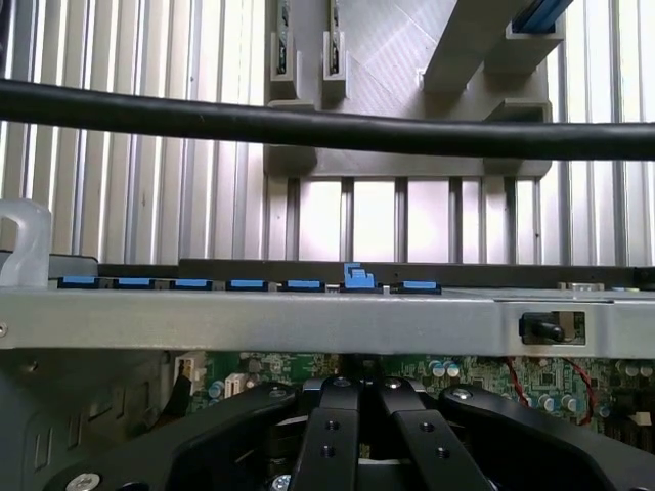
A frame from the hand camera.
* **estimated depth of the spot at pixel column 234, row 449:** 3.7 inches
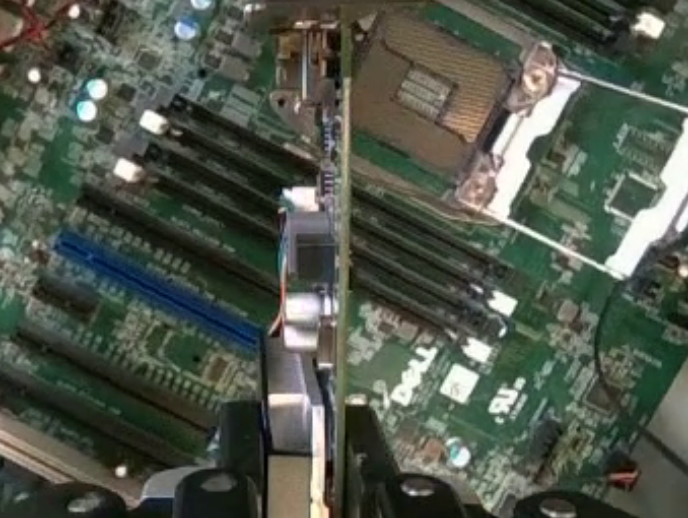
* **estimated depth of the spot at pixel column 35, row 303:** 12.2 inches
